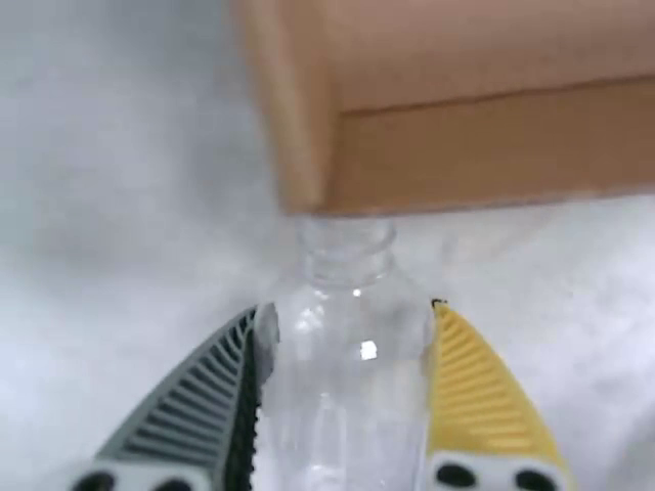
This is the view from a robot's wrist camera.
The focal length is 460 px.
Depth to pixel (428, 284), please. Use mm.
134 mm
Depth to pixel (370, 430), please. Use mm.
103 mm
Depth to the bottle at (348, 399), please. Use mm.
103 mm
